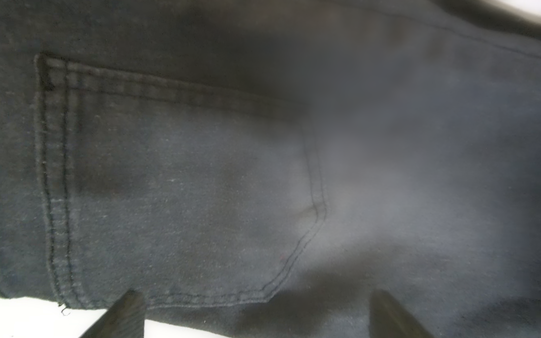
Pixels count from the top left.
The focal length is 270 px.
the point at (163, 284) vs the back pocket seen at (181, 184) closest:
the back pocket seen at (181, 184)
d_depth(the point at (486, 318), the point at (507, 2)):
7.3 centimetres
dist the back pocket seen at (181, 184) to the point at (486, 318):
23.2 centimetres
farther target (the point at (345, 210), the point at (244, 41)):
the point at (345, 210)
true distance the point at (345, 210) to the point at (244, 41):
9.9 centimetres
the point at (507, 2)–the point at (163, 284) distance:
22.3 centimetres
